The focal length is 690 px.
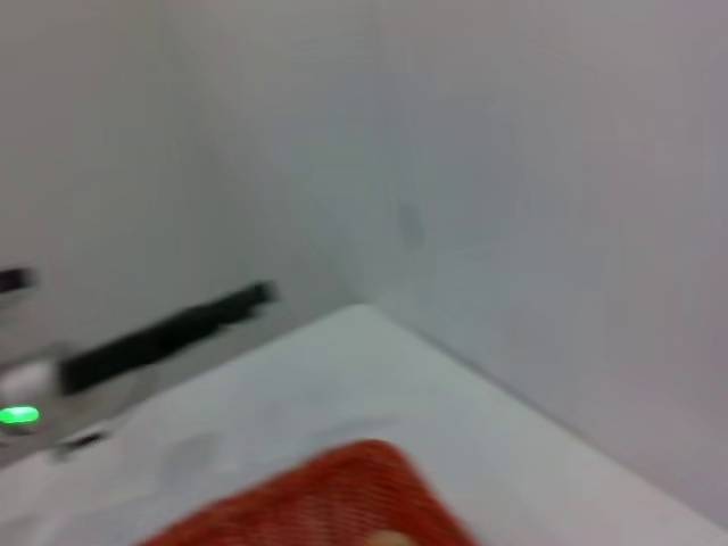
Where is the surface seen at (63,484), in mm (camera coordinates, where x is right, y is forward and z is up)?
(-303, 683, -206)

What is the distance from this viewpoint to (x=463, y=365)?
68.2cm

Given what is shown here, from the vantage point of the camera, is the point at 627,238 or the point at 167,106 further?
the point at 167,106

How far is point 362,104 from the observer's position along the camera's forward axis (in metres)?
0.686

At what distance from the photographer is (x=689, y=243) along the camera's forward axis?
0.378 meters

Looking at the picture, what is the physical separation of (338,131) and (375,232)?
120 millimetres

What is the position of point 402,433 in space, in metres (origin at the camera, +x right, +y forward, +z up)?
(0.027, 0.607, -0.140)

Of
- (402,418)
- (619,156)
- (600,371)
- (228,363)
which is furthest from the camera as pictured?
(228,363)

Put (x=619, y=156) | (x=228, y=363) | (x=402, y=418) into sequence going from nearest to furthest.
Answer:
(x=619, y=156)
(x=402, y=418)
(x=228, y=363)

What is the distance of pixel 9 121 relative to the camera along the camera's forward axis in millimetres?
812

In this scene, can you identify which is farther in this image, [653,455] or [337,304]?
[337,304]

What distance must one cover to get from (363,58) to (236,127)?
361mm

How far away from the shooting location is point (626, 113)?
0.384 metres

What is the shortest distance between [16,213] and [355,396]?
48.8 cm

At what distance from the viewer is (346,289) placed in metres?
0.945

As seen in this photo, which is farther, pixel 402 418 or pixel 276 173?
pixel 276 173

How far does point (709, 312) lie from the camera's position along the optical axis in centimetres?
38.5

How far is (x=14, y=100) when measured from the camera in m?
0.809

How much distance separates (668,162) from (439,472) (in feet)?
0.986

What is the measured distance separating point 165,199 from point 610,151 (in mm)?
675

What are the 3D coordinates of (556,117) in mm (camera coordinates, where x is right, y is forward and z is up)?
(116, 436, 99)

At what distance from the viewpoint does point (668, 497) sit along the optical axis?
0.467 metres

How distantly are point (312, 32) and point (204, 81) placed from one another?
25.3 centimetres
